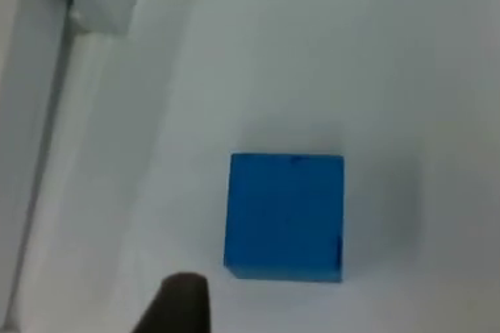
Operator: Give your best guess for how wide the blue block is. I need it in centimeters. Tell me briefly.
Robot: The blue block: about 5.0 centimeters.
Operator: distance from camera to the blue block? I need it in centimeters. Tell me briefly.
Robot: Roughly 34.2 centimeters.
